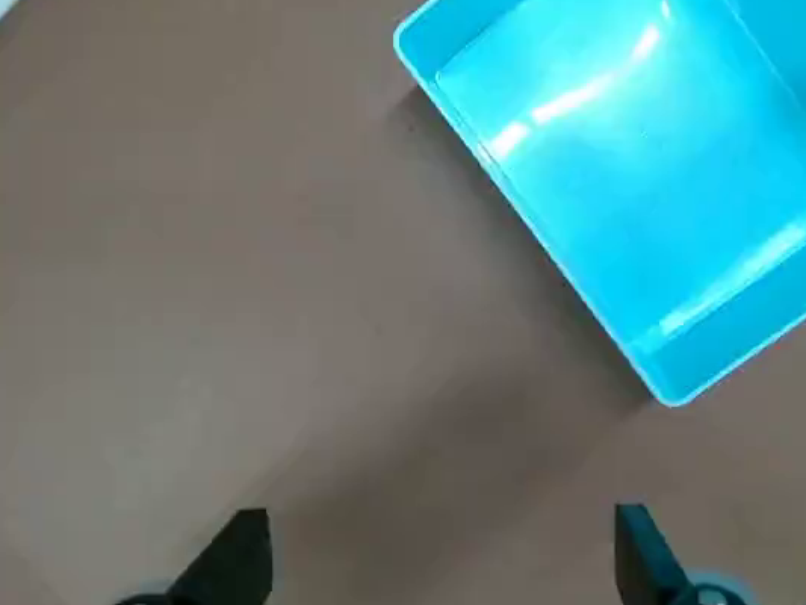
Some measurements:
To line up with the blue box near <675, 152>, the gripper must shift right.
In the end effector frame, the vertical misalignment between the approach axis and the blue box near <675, 152> is 141mm up.
Moving straight along its axis, the tool tip reaches the level of the blue box near <675, 152> after 343mm.
